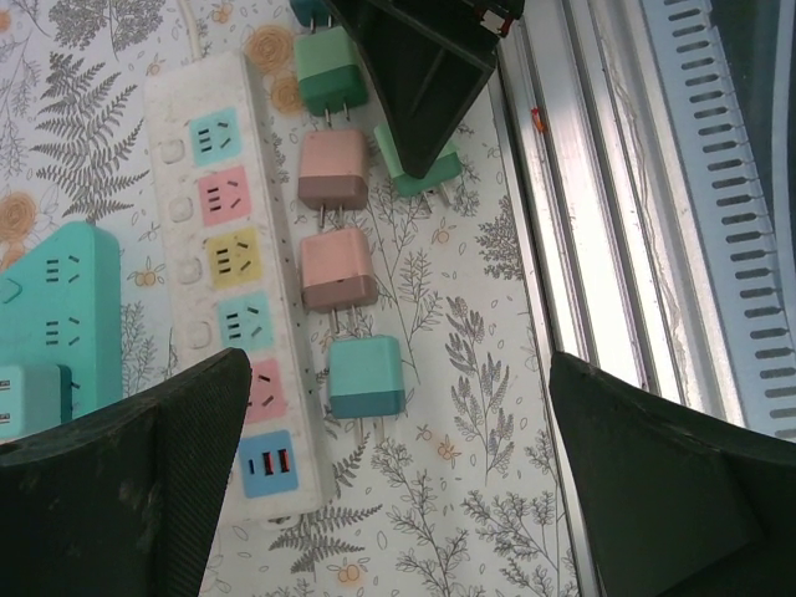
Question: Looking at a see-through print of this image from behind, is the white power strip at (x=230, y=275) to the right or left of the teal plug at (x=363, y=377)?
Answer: Right

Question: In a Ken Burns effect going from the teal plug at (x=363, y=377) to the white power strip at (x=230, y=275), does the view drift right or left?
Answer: Left

